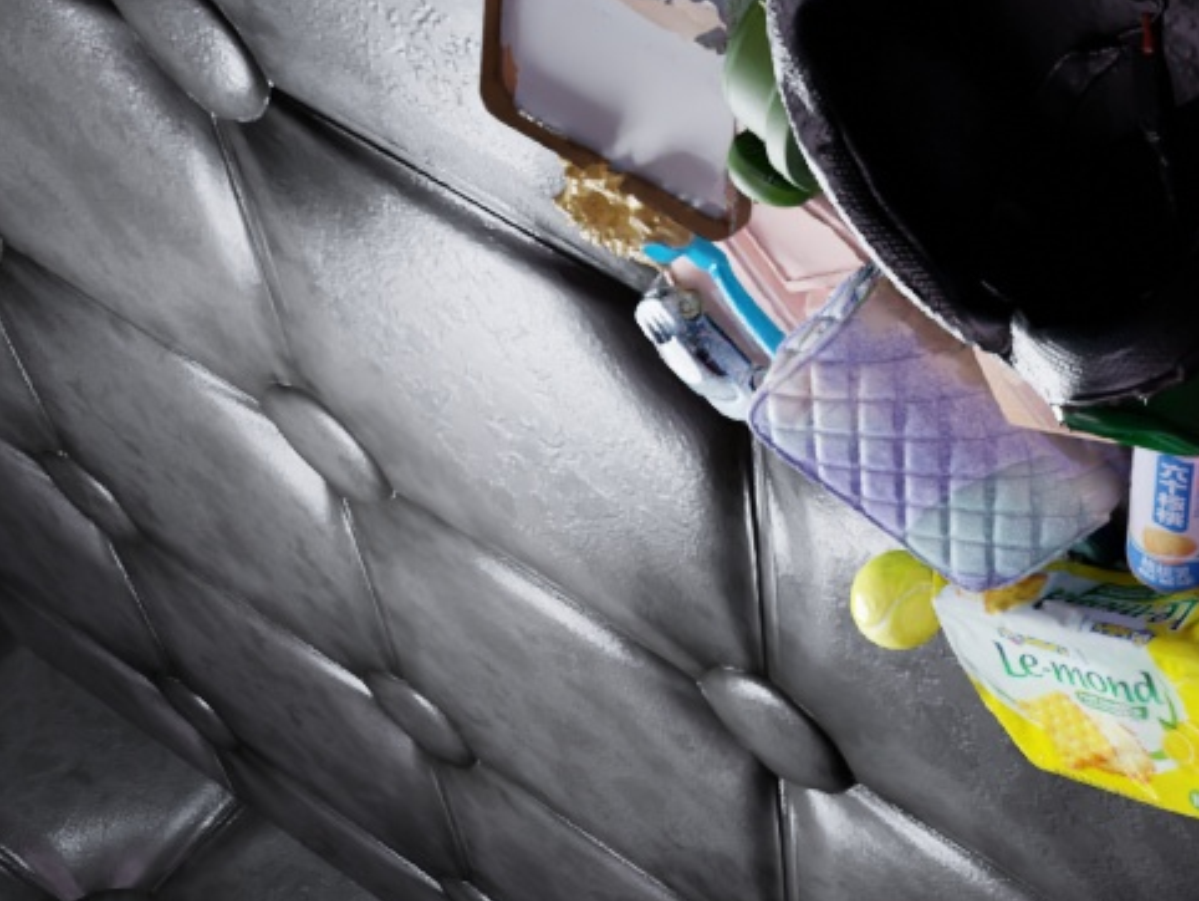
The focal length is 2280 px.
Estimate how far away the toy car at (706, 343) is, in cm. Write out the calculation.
Endpoints: (644, 293), (751, 402)
Physical span ≈ 9.4 cm
Span in the image = √((751 - 644)² + (402 - 293)²) = 153 px
Distance = focal length × physical span / span in the image = 2280 × 9.4 / 153 = 140.1 cm
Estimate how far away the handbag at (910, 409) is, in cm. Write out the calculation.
Endpoints: (791, 333), (1078, 544)
Physical span ≈ 19.8 cm
Span in the image = √((1078 - 791)² + (544 - 333)²) = 356 px
Distance = focal length × physical span / span in the image = 2280 × 19.8 / 356 = 126.8 cm
